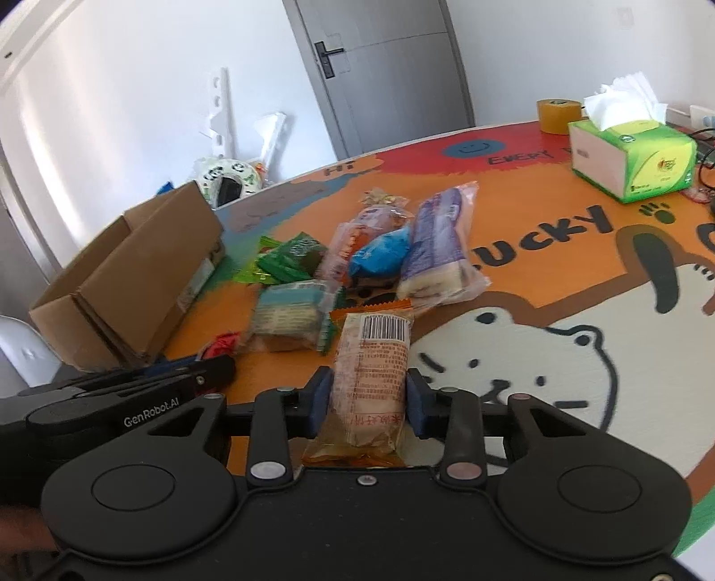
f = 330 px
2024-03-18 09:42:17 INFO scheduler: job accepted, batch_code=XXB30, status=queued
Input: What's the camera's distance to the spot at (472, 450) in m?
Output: about 0.064 meters
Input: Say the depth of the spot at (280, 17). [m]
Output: about 1.284 meters
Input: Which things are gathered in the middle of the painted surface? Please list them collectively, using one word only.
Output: Packages
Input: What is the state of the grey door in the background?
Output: It is shut.
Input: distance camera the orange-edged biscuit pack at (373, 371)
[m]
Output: about 0.131 meters
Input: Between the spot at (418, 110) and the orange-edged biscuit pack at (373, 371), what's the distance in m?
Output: about 1.934 meters
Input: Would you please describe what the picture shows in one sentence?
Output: A black robotic gripper is positioned around an orange-edged package on a colourfully painted table, with other wrapped items, a brown cardboard box and a green tissue pack nearby.
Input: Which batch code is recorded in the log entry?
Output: XXB30
